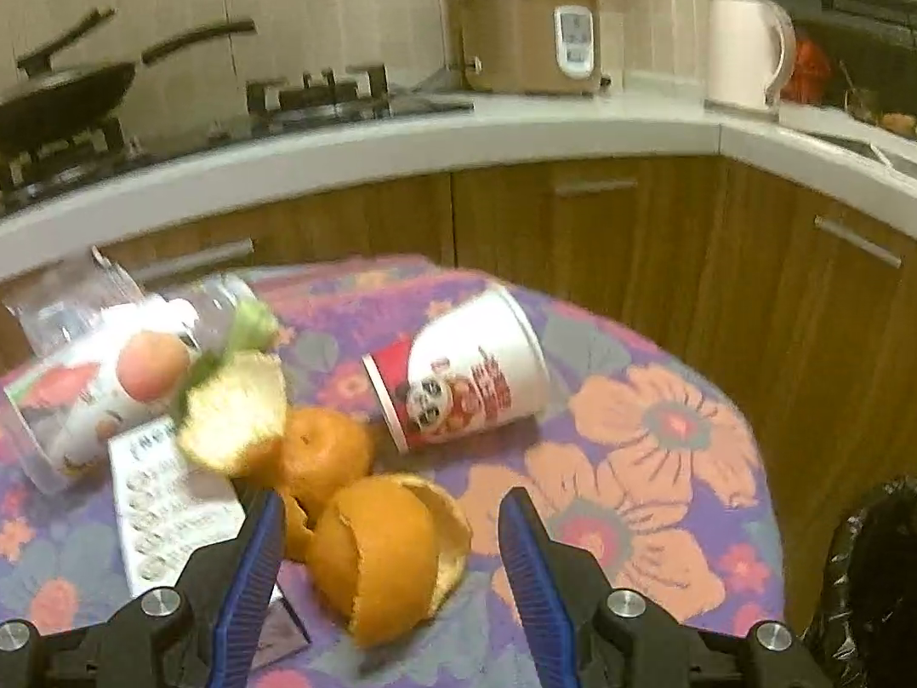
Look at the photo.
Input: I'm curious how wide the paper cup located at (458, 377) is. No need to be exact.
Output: 3 in.
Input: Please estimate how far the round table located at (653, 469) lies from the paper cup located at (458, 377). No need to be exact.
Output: 4 in.
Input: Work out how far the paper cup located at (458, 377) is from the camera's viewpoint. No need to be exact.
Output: 9 in.
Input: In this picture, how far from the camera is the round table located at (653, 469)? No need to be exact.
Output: 9 in.
